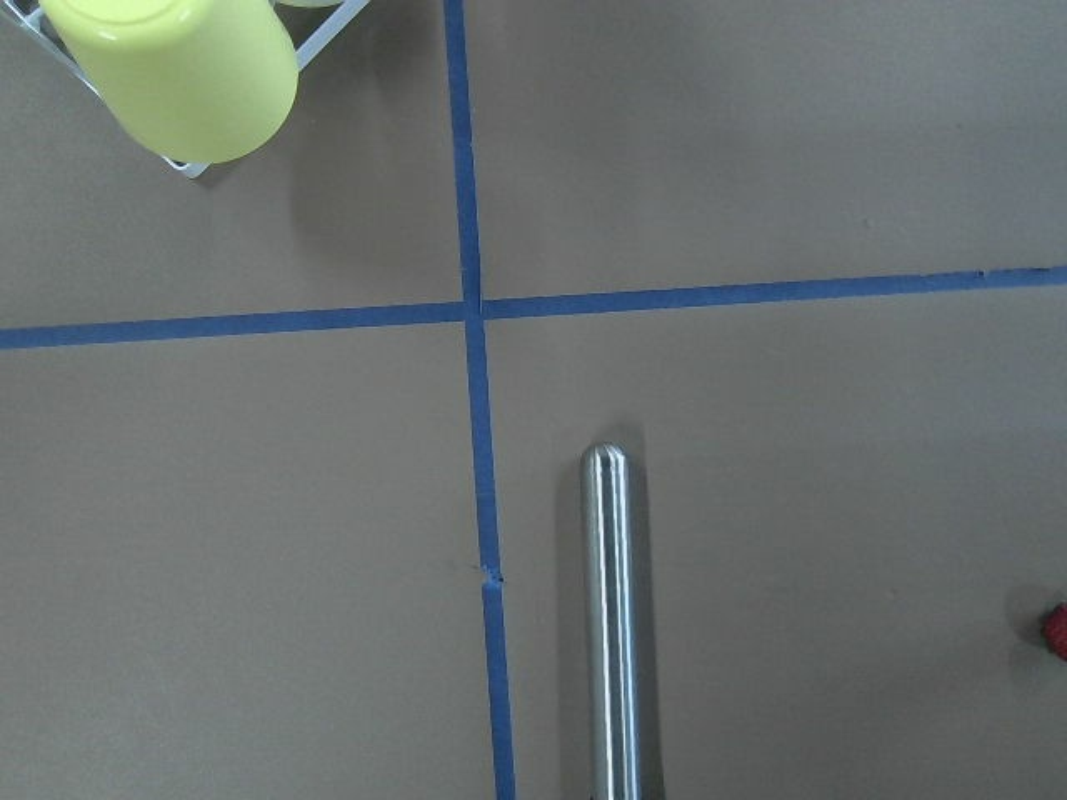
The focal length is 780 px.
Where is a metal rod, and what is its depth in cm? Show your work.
Position in the image: (606, 487)
Opposite edges: (589, 622), (632, 621)
Span in the image = √((632 − 589)² + (622 − 621)²) = 43 px
Real span ≈ 2.1 cm
Distance = focal length × real span ÷ span in the image = 780 × 2.1 ÷ 43 = 38.1 cm
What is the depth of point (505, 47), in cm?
39.3
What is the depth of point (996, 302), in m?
0.404
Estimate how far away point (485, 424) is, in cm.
39.3
